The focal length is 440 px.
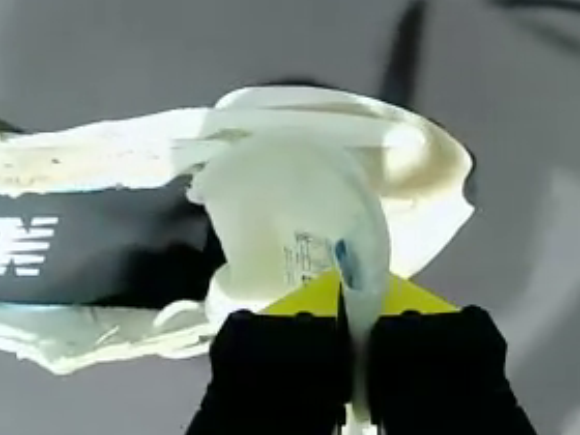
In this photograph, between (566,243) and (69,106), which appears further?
(566,243)

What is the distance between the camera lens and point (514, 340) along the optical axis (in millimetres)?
262

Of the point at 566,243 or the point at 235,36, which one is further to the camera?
the point at 566,243

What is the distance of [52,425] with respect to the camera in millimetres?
265

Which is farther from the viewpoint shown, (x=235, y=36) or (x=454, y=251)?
(x=454, y=251)

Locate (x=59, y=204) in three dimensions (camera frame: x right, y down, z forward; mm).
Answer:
(-110, 0, 190)

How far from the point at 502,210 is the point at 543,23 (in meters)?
0.116

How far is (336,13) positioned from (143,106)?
111 millimetres

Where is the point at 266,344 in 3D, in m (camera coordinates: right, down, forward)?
(-0.005, 0.025, 0.084)

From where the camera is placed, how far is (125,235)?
7.91 inches

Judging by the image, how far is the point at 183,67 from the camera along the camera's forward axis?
0.210 meters

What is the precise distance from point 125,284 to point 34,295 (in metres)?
0.049

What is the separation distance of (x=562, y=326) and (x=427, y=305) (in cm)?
23.4

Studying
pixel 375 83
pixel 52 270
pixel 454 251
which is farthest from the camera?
pixel 454 251

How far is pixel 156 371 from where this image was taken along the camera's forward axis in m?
0.253

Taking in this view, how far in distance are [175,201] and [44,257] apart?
74mm

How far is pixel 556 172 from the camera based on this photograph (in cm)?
23.4

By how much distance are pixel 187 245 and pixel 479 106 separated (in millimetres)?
171

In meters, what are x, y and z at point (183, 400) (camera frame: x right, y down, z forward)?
(-0.070, 0.119, 0.259)

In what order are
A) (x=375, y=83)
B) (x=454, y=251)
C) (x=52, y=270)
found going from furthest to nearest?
(x=454, y=251) → (x=375, y=83) → (x=52, y=270)

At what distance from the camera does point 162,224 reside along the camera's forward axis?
0.204m

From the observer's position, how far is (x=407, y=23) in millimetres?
208

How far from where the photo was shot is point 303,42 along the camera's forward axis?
209 mm
